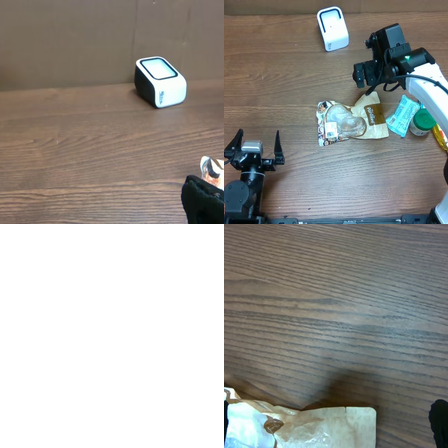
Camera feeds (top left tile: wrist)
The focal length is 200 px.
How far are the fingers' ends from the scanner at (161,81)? 16.8 inches
